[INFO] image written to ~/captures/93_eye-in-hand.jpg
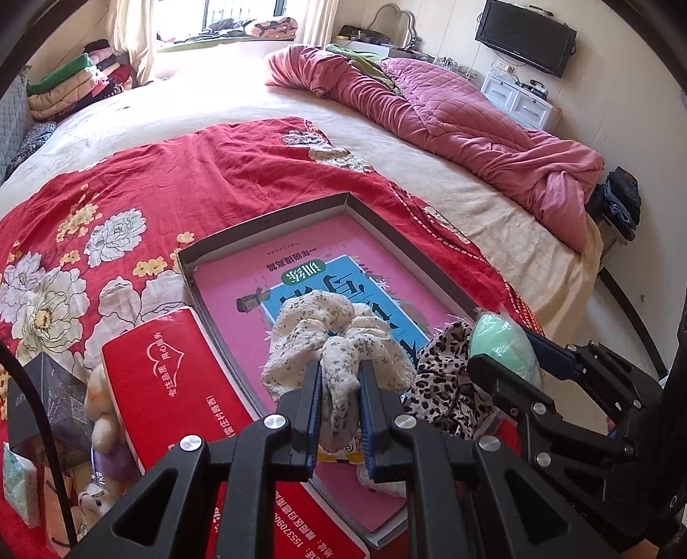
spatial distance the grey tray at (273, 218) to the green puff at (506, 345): 26.0 cm
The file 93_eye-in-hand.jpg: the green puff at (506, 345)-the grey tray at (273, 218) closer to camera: The green puff
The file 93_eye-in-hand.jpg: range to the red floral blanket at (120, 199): 32.2 cm
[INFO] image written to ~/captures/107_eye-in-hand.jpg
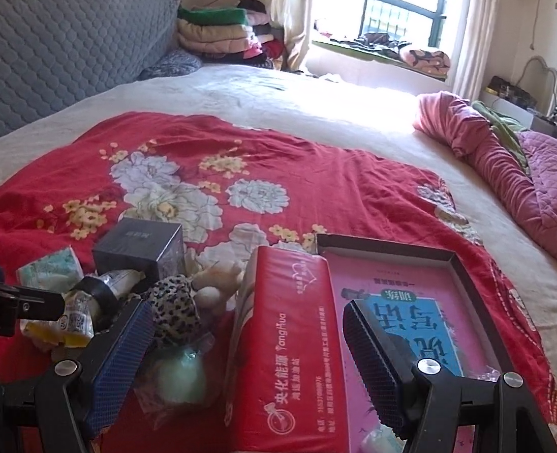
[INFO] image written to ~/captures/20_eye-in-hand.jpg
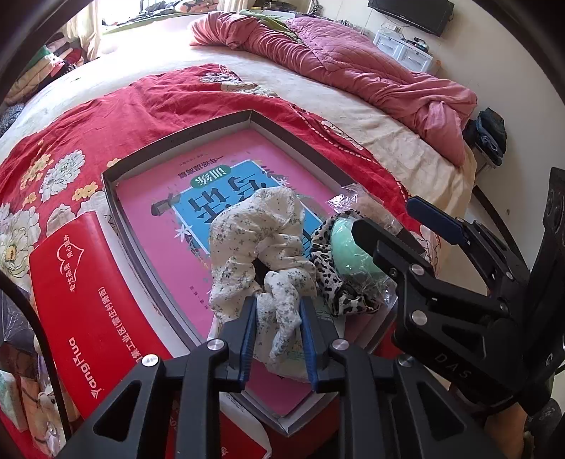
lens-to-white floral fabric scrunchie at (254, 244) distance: 12.7 cm
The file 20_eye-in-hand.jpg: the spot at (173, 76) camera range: 40.2 cm
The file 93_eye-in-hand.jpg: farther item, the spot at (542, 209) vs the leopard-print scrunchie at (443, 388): The spot at (542, 209)
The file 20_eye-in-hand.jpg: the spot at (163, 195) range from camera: 20.9 cm
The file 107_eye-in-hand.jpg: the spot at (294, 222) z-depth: 46.7 cm
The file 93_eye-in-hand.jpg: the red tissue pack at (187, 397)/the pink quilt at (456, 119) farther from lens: The pink quilt
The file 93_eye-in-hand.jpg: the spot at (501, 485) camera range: 4.5 cm
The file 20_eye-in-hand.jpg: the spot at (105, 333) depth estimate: 6.8 cm
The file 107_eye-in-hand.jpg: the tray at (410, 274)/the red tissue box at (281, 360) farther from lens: The tray
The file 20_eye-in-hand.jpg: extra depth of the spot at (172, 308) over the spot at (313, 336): 7.0 cm
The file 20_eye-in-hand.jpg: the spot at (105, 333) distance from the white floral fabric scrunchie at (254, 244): 9.7 cm
